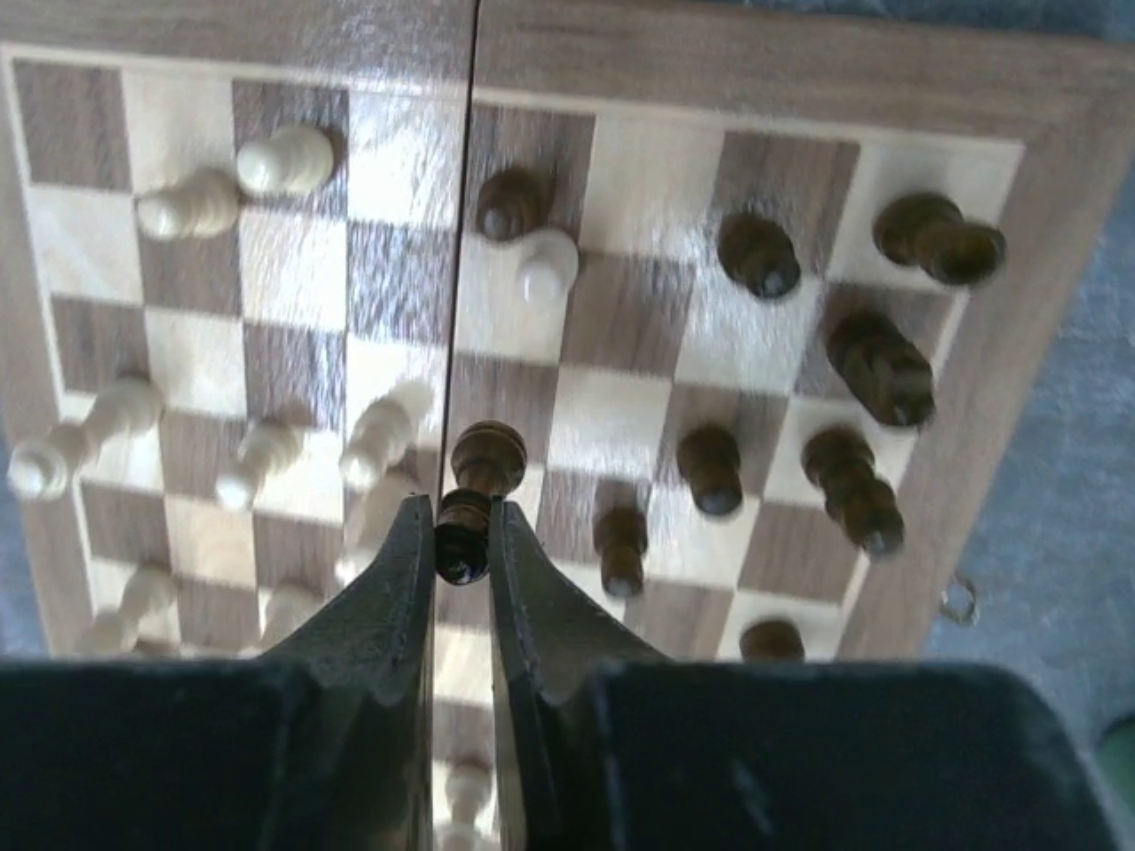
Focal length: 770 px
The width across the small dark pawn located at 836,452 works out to 1.4 centimeters.
